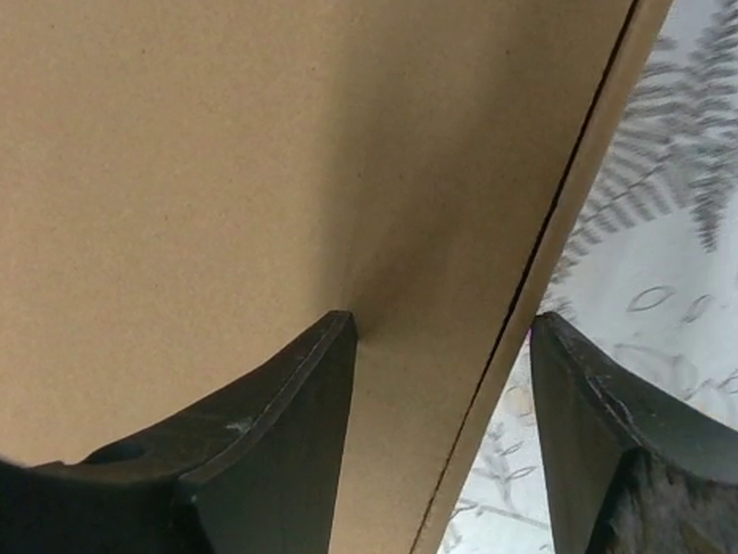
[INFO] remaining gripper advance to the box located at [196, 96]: 3.6 cm
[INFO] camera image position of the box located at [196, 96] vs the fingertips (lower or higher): higher
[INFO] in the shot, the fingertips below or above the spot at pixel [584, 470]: above
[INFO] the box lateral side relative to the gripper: left
